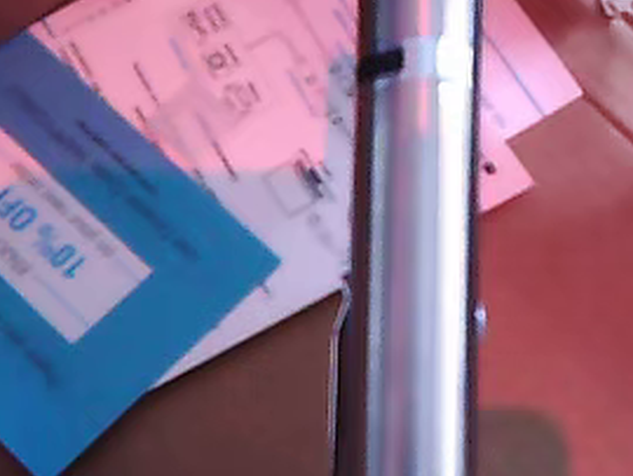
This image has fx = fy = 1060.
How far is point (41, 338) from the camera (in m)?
0.206
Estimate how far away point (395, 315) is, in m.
0.127
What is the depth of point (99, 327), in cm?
20.7
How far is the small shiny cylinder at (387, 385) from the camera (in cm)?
12.8
